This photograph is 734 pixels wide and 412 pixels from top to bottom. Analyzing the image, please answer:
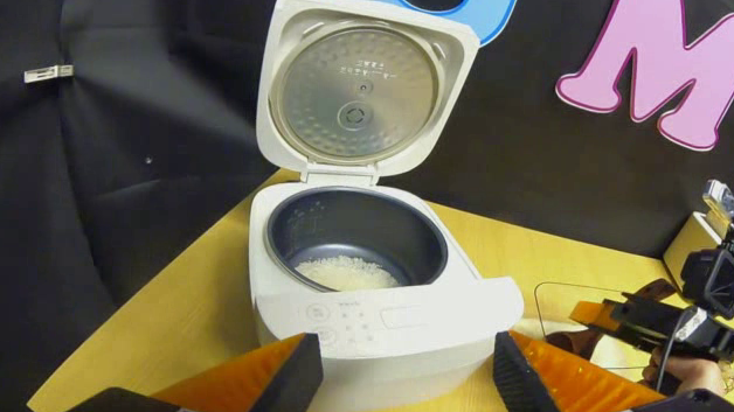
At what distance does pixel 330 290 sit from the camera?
13.27 inches

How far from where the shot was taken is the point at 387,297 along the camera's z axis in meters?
0.291

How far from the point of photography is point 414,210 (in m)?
0.476

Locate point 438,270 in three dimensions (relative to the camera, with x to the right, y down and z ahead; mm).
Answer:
(76, 80, 393)

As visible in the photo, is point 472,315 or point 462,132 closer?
point 472,315

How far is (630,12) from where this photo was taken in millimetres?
374

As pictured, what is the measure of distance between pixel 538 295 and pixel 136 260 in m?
0.829

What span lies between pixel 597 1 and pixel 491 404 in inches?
25.17

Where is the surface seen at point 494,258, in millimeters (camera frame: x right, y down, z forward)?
(233, 113, 655)

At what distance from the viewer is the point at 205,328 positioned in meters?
0.411

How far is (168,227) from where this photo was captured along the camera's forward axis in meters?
0.780

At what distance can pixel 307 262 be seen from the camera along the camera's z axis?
1.652ft

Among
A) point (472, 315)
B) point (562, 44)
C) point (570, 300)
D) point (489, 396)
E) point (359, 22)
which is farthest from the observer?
point (570, 300)

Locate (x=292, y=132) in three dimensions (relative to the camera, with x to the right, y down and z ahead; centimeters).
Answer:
(-9.1, -9.9, 43.7)

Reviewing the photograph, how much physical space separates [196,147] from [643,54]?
84.7 cm

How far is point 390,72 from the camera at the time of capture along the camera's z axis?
0.400 m

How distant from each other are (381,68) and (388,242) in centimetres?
26.3

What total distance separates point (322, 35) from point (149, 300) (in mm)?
424

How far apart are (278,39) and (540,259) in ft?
2.067

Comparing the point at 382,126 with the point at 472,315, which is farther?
the point at 382,126

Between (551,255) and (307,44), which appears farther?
(551,255)

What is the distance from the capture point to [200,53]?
600mm

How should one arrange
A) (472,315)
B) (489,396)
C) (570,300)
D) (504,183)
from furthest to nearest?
1. (504,183)
2. (570,300)
3. (489,396)
4. (472,315)
